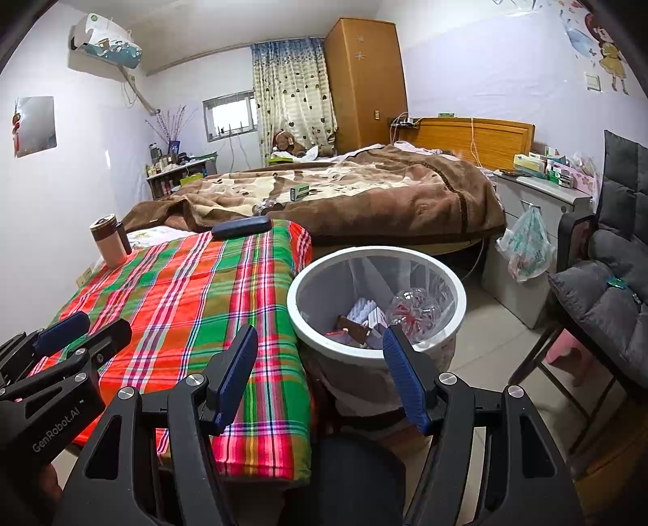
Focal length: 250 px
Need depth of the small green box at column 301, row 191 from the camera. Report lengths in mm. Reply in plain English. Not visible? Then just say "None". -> The camera's distance to the small green box at column 301, row 191 comes out to 1021 mm.
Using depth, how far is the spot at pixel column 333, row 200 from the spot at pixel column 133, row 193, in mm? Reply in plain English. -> The direct distance between the spot at pixel column 333, row 200 and the spot at pixel column 133, row 193 works out to 2084 mm.
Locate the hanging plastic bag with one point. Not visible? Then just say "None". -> column 527, row 243
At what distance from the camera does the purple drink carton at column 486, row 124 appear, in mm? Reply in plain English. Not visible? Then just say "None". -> None
